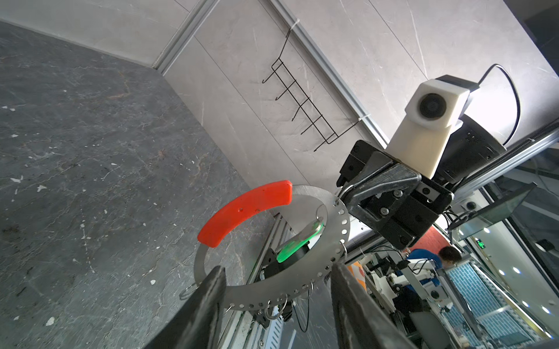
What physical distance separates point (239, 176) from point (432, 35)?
766 millimetres

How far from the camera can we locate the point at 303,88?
710 mm

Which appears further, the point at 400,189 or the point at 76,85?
the point at 76,85

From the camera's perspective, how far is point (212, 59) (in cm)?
75.9

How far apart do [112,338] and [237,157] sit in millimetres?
618

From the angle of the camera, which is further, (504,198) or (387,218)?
(504,198)

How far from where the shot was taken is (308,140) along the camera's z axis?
29.20 inches

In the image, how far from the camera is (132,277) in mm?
301

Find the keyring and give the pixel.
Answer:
[337,230]

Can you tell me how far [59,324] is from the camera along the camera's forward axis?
22.2 cm

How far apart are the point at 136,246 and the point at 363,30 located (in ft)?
2.666

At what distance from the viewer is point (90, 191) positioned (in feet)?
1.069

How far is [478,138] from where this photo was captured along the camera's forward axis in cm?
20.6

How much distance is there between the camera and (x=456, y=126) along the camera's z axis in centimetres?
17.3

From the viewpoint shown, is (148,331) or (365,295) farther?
(148,331)

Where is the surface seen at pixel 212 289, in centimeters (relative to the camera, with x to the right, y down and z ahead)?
(-2.7, 4.7, 7.8)

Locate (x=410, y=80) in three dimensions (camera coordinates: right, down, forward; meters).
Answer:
(0.429, -0.260, 0.641)

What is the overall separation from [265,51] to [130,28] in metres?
0.422

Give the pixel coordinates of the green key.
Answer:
(292, 248)
